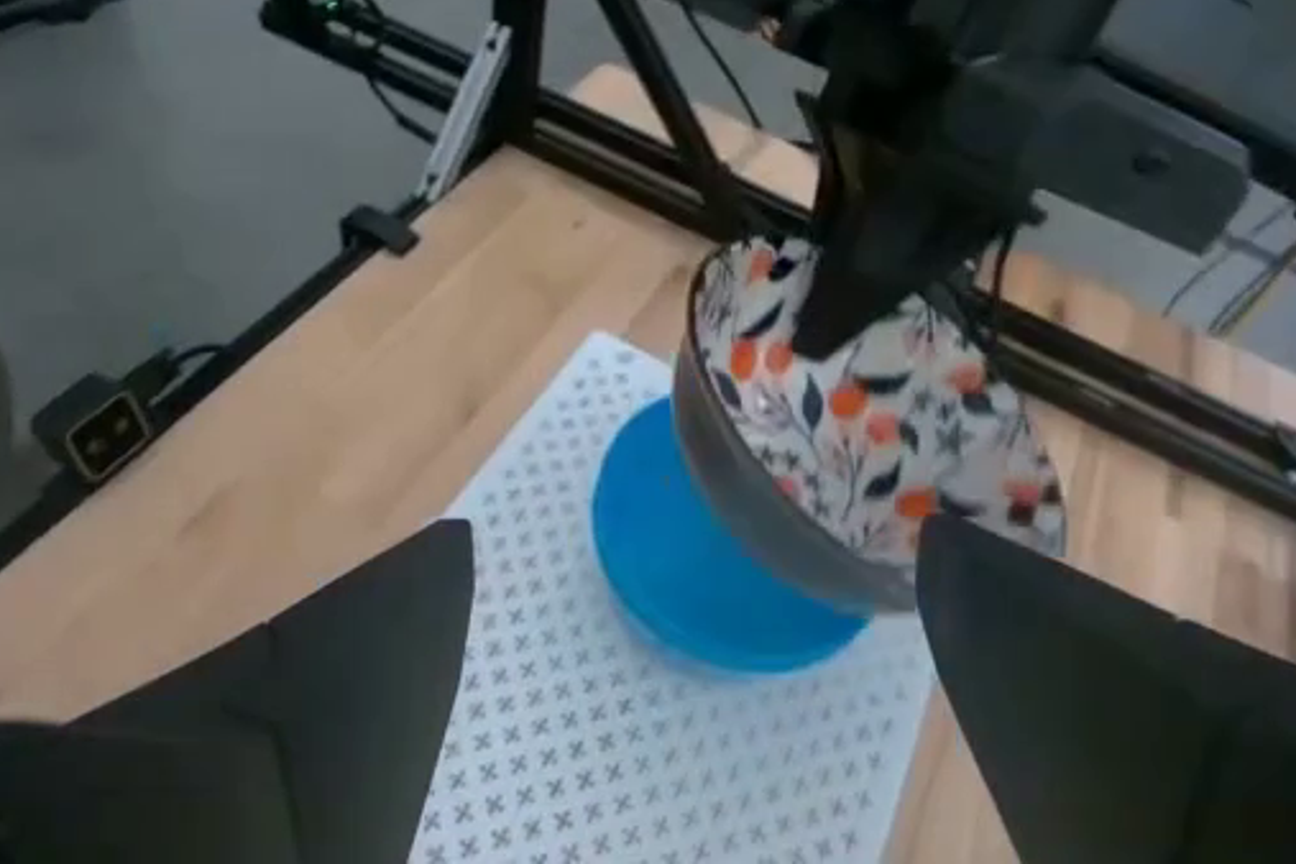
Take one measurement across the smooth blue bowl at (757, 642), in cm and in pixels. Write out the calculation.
True span ≈ 10.3 cm
Edges: (607, 460), (793, 668)
Span in pixels = √((793 - 607)² + (668 - 460)²) = 279 px
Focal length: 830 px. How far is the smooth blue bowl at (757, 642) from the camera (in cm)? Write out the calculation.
Distance from the camera = focal length · true span / span in pixels = 830 · 10.3 / 279 = 30.6 cm
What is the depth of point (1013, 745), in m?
0.085
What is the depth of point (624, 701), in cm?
32.6
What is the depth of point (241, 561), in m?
0.476
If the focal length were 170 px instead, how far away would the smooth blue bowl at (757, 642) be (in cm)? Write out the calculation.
Distance from the camera = focal length · true span / span in pixels = 170 · 10.3 / 279 = 6.3 cm
